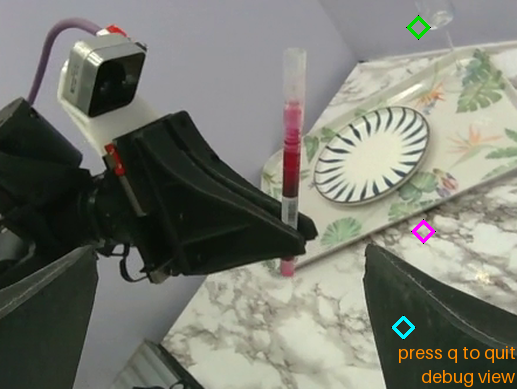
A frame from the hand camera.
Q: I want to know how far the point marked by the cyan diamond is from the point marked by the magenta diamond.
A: Close to 54.8cm.
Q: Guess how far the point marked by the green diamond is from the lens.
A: About 85.9cm from the camera.
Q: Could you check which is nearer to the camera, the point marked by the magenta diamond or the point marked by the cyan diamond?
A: Should be the point marked by the cyan diamond.
